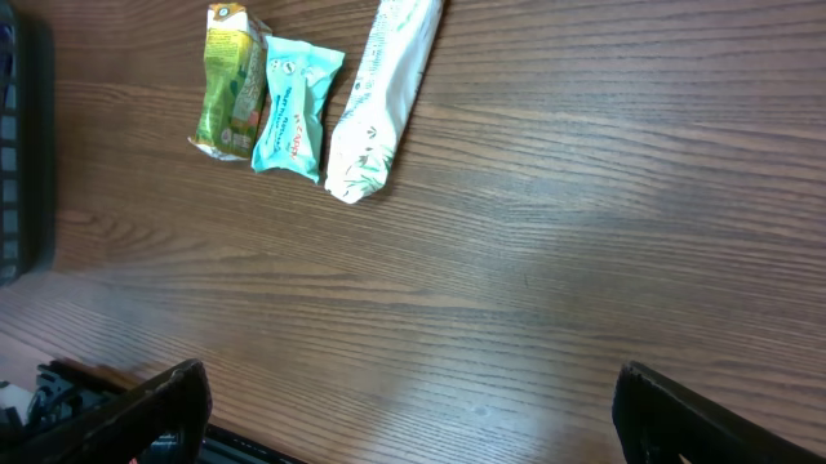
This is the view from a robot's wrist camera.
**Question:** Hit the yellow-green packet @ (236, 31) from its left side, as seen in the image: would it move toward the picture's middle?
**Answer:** Yes

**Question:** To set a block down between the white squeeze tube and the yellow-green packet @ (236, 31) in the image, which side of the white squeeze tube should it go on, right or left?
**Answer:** Left

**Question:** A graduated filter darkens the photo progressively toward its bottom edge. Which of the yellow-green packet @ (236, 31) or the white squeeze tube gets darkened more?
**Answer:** The white squeeze tube

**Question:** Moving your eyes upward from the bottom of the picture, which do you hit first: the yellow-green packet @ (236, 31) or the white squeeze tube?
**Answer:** The white squeeze tube

